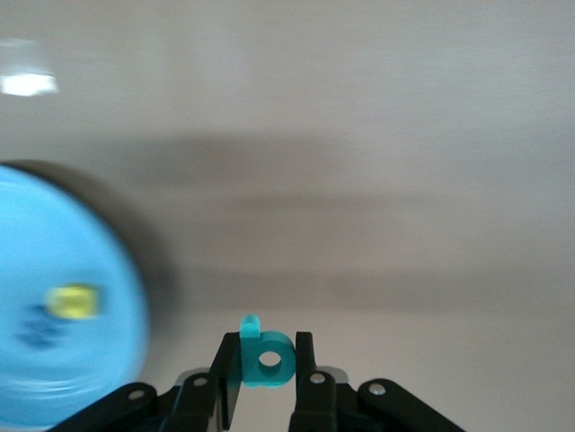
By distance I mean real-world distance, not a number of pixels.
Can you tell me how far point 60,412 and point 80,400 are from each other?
19 millimetres

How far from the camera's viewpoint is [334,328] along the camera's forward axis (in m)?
0.241

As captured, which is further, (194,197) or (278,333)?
(194,197)

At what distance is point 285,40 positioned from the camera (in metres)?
0.193

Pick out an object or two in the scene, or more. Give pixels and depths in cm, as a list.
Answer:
- blue plate (64, 359): 25.8 cm

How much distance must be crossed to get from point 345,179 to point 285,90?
6.3 cm

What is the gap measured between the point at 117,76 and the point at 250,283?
0.152 metres

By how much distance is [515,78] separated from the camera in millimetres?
190

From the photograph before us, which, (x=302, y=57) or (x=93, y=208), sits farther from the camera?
(x=93, y=208)

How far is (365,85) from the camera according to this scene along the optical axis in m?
0.197

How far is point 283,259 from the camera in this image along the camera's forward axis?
23.0cm

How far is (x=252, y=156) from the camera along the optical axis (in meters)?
0.212

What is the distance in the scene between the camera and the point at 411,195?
0.697 ft

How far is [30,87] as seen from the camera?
21.0 cm

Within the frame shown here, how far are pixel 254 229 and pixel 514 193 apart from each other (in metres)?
0.160

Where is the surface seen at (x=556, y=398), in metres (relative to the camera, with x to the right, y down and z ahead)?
(0.188, 0.126, 0.244)

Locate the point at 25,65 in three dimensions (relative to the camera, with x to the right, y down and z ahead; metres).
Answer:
(-0.158, -0.092, 0.206)

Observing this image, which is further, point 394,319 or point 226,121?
point 394,319
